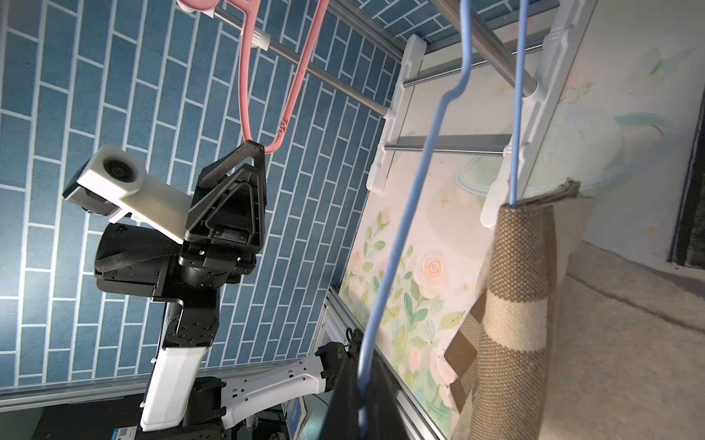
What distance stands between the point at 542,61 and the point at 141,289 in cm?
60.0

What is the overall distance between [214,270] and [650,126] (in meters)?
0.527

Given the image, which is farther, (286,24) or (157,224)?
(286,24)

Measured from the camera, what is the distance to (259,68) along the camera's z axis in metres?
0.586

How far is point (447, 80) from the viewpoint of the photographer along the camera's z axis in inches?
22.61

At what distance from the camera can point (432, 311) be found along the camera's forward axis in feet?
1.655

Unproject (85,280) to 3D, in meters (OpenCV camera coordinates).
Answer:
(-0.589, 0.106, 0.536)

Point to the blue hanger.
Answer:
(396, 244)

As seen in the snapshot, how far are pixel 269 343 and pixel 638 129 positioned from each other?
95.7 cm

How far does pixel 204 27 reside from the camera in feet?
1.687

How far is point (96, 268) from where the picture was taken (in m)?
0.256

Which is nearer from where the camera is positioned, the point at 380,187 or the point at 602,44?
the point at 602,44

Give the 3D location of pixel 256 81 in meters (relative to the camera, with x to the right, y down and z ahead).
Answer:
(-0.237, -0.326, 0.591)

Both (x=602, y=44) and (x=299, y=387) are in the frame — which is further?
(x=299, y=387)

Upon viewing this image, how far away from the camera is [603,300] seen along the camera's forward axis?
29.9 centimetres

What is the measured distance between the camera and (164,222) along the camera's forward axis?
0.792 feet

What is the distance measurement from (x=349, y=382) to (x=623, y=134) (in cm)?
44.4

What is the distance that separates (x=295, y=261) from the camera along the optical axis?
0.789 m
